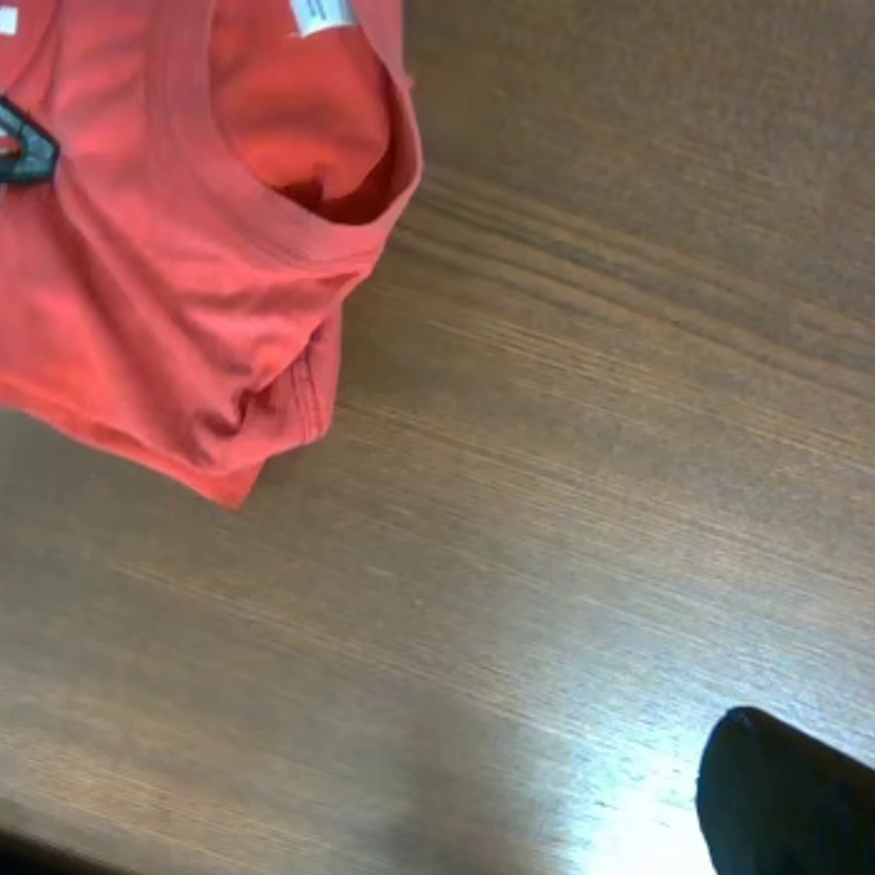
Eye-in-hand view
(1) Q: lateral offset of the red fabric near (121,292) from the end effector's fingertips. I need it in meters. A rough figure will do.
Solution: 0.08 m left
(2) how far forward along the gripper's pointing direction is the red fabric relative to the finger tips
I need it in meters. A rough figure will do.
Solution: 0.24 m
